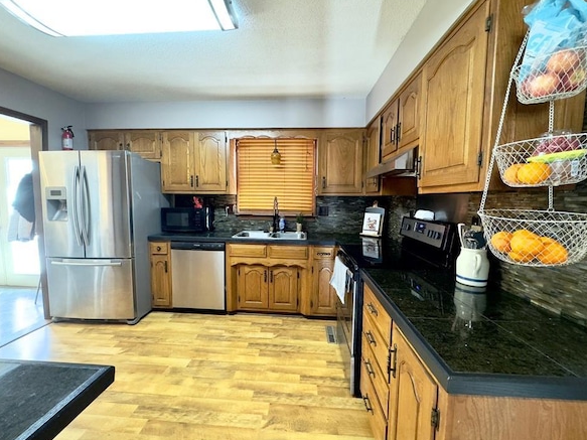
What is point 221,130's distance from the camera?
3162 millimetres

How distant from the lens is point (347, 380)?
1972mm

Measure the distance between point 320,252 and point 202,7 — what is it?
2232 mm

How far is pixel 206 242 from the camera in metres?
2.94

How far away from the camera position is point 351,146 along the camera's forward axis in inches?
123

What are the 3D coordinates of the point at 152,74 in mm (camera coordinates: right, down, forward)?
(-1326, -1368, 2469)

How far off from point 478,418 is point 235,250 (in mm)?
2518

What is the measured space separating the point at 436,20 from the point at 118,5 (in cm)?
169

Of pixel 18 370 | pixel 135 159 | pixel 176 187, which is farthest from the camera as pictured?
pixel 176 187

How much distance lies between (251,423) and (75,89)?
3575 mm

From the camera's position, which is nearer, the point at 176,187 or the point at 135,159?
the point at 135,159

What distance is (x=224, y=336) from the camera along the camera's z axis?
255cm

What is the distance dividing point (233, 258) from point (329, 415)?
176 cm

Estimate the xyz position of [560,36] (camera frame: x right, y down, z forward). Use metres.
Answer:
(0.77, -0.53, 0.79)

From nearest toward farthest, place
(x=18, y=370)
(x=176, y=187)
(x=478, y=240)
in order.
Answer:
(x=18, y=370), (x=478, y=240), (x=176, y=187)

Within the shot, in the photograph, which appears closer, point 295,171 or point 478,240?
point 478,240

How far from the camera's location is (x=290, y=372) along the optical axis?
2057 mm

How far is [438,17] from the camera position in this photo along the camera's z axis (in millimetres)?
1406

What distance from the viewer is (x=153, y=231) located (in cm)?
307

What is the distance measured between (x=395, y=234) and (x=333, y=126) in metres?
1.41

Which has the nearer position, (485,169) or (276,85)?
(485,169)

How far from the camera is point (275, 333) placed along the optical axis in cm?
264

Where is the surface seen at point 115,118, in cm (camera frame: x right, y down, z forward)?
(-220, -125, 323)
